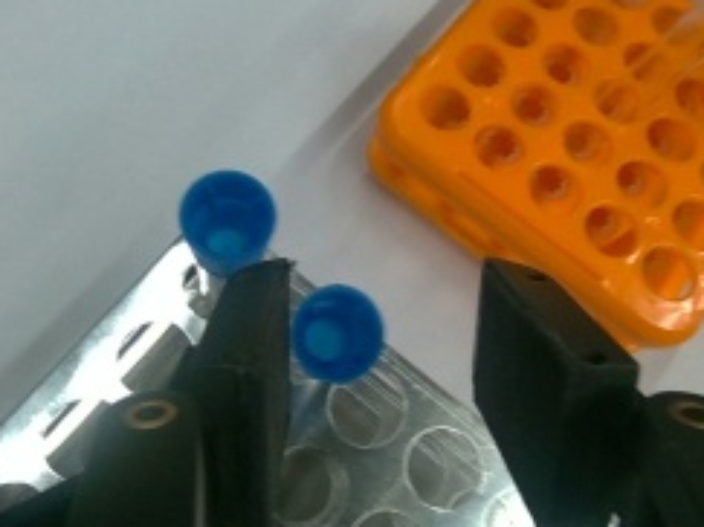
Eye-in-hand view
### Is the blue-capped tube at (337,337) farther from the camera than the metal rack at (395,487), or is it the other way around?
Farther: the metal rack

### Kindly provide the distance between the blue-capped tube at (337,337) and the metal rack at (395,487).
Somewhere around 73 mm.

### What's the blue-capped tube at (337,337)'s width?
Around 13 mm, I'd say.

